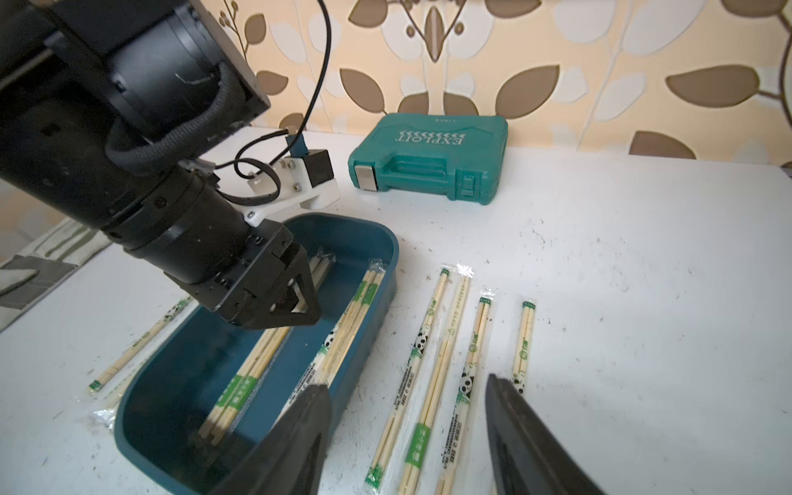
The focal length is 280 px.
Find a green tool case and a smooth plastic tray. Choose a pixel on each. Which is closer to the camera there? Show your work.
Green tool case: pixel (422, 153), depth ≈ 44.5 cm
Smooth plastic tray: pixel (174, 390), depth ≈ 25.0 cm
Comparison: 25.0 < 44.5
Closer: smooth plastic tray
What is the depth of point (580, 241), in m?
0.35
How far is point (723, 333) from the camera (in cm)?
25.7
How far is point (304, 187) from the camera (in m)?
0.24
